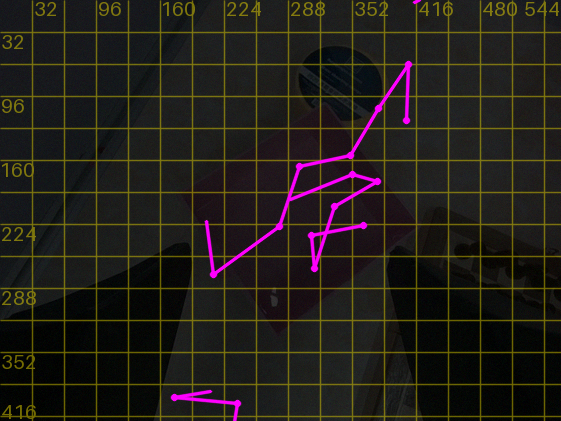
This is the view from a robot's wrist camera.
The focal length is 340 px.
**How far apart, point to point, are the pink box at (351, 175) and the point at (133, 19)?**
32 cm

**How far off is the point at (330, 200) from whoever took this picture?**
38 cm

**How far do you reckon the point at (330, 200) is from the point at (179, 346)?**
22 cm

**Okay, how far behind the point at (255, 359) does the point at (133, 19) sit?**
6 cm

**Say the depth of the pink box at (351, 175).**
37 cm

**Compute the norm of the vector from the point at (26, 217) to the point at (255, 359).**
29 cm

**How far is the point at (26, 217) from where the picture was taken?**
37 cm

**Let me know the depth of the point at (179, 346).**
33 cm

